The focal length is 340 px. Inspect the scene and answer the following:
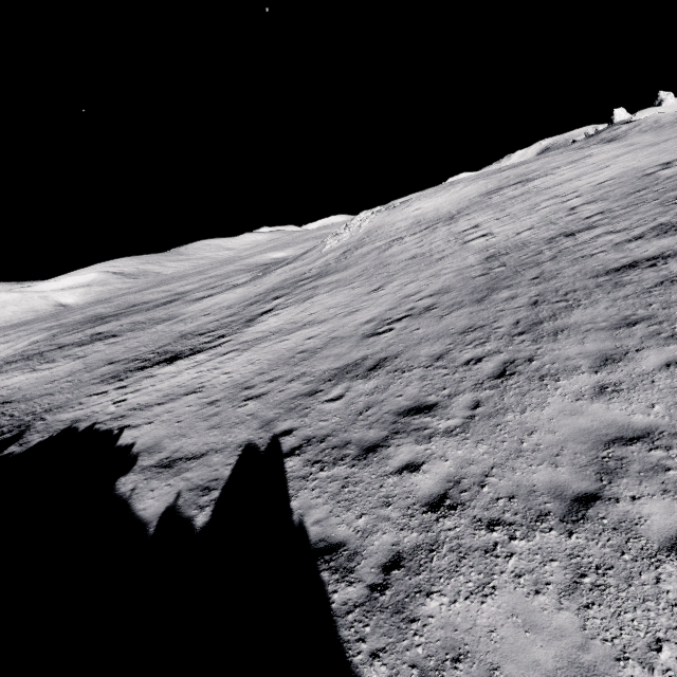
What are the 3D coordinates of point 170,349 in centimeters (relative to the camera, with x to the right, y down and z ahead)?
(-1224, 81, 2472)

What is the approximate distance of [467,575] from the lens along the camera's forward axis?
16.1 ft

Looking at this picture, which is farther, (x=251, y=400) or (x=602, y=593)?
(x=251, y=400)

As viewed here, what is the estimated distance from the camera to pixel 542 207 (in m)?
21.2

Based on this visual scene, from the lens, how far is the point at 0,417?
20.3 meters

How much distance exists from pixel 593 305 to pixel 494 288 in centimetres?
408

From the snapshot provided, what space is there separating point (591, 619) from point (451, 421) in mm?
4192

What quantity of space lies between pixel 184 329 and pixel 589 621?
31.9 metres

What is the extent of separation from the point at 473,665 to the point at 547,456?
3.58 m

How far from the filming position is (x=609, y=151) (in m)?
31.3

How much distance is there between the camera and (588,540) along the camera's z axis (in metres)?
4.79

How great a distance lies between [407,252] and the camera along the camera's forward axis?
24.9m

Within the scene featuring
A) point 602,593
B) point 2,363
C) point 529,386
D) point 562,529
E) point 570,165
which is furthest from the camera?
point 2,363

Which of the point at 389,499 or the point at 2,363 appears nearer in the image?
the point at 389,499

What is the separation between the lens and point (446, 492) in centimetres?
630

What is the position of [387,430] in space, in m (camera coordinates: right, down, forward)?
(1.24, 2.30, 8.50)

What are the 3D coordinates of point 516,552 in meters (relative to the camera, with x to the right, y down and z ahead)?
(2.61, 3.14, 4.96)

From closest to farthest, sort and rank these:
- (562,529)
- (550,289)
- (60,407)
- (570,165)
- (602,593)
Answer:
1. (602,593)
2. (562,529)
3. (550,289)
4. (60,407)
5. (570,165)

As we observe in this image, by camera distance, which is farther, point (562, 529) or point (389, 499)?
point (389, 499)

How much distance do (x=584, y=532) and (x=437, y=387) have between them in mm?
4730

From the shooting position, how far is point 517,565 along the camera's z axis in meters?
4.81

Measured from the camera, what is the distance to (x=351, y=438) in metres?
8.66

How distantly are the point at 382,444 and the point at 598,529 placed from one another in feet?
13.7
